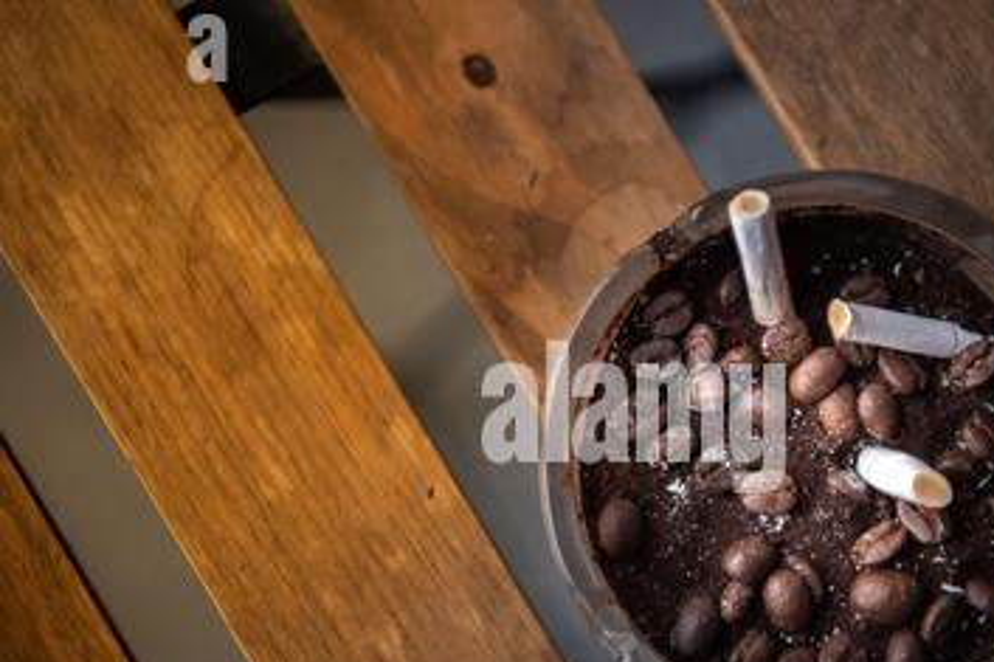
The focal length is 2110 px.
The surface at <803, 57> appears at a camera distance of 40.7 centimetres.
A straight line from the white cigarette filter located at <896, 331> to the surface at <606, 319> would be 5.2 centimetres long.
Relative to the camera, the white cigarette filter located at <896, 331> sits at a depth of 35.0 centimetres.
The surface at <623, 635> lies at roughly 36.5 centimetres from the camera.
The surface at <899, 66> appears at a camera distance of 40.6 centimetres.
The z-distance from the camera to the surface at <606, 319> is 36.9 centimetres.
